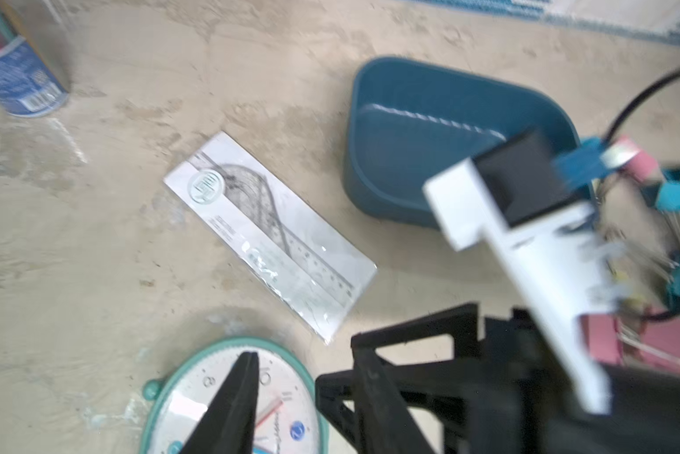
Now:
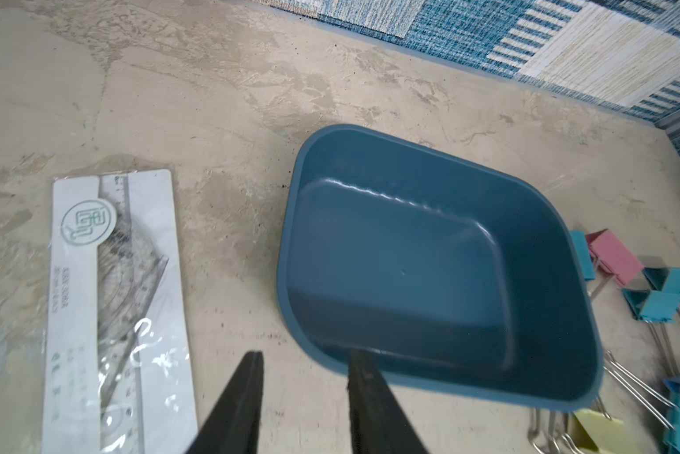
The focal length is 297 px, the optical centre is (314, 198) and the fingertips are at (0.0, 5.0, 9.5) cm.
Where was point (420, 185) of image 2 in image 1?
[448, 104]
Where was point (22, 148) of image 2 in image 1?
[167, 95]
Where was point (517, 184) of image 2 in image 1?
[529, 93]
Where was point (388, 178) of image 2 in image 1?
[422, 101]
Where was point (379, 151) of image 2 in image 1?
[413, 77]
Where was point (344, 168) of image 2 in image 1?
[387, 95]
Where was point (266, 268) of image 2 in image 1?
[334, 166]
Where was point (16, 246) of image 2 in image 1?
[176, 153]
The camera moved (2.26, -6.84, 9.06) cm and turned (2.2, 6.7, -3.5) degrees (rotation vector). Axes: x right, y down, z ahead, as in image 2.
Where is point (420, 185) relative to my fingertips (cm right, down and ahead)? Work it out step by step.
Match in image 1: (448, 104)
Lens distortion: small, but non-square pixels can throw off triangulation
Depth by eye ≈ 28.1 cm
Right of the camera = (x - centre x) · depth / focal length = (420 - 314) · 28.1 / 297 = 10.0 cm
Down from the camera = (y - centre y) · depth / focal length = (185 - 198) · 28.1 / 297 = -1.2 cm
From the fingertips = (right, down, depth) - fingertips = (10.0, -1.2, 28.1) - (0.0, 5.0, 9.5) = (10.0, -6.2, 18.6) cm
Would the fingertips close on that exact spot? no
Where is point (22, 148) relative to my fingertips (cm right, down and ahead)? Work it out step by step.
Match in image 1: (167, 95)
Lens distortion: small
With the camera's turn undone = (167, 95) rotated by (-2.2, -6.7, 3.5) degrees = (130, 91)
Parallax in x = 130 - 22 = 108 px
Pixels from centre = 130 - 314 = -184 px
Depth = (focal length · move right - pixels from centre · move ahead) / parallax = (297 · 2.26 - (-184) · 9.06) / 108 = (671.22 - (-1667.04)) / 108 = 2338.26 / 108 = 21.7 cm
Right of the camera ≈ -21.4 cm
Down from the camera ≈ -3.5 cm
From the fingertips = (right, down, depth) - fingertips = (-21.4, -3.5, 21.7) - (0.0, 5.0, 9.5) = (-21.4, -8.5, 12.2) cm
Would the fingertips close on that exact spot? no
